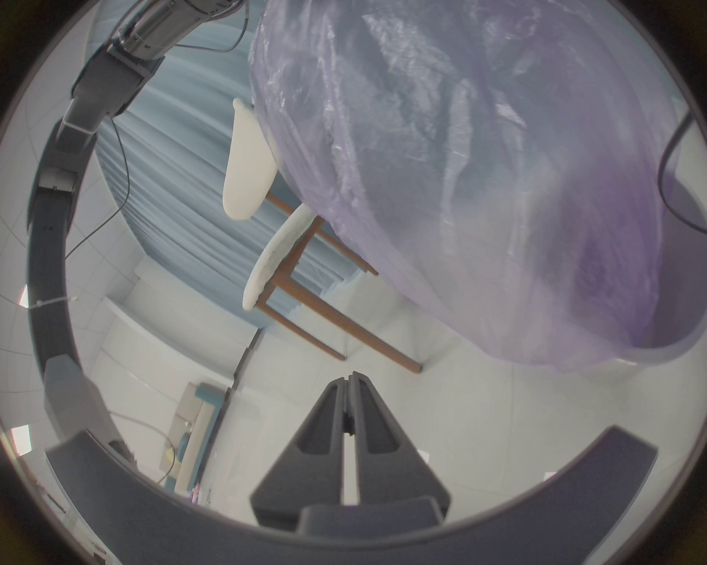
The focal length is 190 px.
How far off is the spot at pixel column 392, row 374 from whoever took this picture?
514 mm

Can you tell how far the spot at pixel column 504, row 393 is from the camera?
259 mm

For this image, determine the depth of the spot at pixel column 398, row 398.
447 mm

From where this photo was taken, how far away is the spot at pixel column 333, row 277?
1198 mm

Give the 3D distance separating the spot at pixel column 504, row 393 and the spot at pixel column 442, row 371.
155 mm

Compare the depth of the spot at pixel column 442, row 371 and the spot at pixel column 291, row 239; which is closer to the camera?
The spot at pixel column 291, row 239

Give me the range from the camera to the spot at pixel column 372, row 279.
965 mm

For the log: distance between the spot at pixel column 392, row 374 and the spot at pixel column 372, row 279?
531 mm

